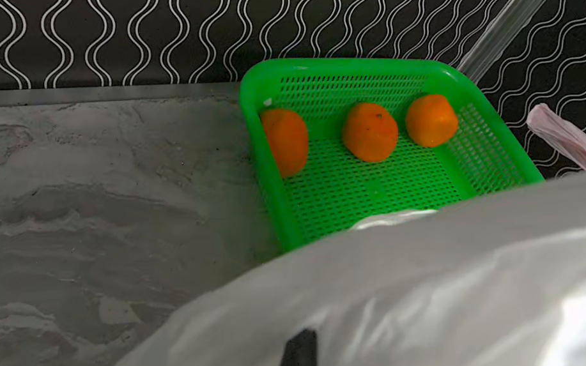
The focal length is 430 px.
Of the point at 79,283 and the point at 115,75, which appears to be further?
the point at 115,75

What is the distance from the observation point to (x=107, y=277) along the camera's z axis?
1.334ft

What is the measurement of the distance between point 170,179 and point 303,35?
0.890 feet

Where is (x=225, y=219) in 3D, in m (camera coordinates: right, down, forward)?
(-0.071, 0.033, 0.472)

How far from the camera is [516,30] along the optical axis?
0.743 meters

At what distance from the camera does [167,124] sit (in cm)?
50.9

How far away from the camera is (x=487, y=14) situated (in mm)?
728

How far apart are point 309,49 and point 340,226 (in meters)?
0.263

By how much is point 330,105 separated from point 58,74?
1.054 ft

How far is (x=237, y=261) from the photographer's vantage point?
45.4cm

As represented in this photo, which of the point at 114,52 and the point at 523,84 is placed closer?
the point at 114,52

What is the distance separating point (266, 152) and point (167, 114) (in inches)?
6.57

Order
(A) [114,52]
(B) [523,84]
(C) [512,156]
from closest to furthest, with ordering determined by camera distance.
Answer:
1. (A) [114,52]
2. (C) [512,156]
3. (B) [523,84]

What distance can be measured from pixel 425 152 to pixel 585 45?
12.78 inches

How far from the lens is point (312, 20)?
579 millimetres

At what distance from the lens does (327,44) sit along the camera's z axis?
2.066 ft

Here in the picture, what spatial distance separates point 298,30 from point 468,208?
524 mm

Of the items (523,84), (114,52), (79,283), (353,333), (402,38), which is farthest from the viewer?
(523,84)

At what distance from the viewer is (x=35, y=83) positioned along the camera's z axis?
0.493m

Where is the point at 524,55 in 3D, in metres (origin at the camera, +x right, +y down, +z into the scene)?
(0.432, -0.223, 0.748)

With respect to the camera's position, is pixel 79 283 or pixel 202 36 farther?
pixel 202 36

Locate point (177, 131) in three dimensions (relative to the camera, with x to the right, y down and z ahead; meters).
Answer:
(-0.133, -0.059, 0.507)

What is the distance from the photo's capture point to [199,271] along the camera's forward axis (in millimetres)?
436
